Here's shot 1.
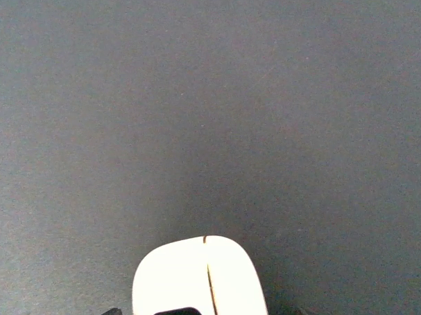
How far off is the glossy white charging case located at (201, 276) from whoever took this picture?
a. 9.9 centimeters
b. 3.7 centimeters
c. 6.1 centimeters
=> a
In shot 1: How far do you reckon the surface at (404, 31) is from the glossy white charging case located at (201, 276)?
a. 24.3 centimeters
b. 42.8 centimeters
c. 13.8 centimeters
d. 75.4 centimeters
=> c
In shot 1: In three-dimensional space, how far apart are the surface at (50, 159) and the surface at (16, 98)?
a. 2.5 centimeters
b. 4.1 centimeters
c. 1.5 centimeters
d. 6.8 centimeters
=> b
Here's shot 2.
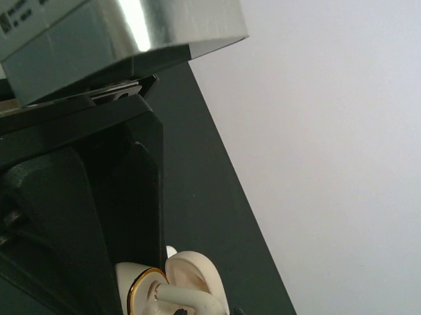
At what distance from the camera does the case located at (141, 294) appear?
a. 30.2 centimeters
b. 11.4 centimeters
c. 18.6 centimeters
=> b
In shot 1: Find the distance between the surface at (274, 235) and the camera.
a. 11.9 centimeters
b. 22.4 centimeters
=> a
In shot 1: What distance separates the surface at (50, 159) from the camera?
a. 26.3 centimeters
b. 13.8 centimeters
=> b
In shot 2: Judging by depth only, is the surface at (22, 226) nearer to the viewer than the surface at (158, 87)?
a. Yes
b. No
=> a
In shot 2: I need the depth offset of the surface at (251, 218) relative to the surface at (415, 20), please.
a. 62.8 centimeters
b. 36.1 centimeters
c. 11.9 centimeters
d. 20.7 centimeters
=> d
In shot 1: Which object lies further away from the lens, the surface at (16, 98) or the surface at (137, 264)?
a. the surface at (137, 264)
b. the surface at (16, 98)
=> b
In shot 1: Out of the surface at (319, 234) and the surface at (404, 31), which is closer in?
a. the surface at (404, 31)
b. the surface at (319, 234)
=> b
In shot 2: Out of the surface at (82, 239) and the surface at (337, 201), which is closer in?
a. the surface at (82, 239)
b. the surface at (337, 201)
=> a
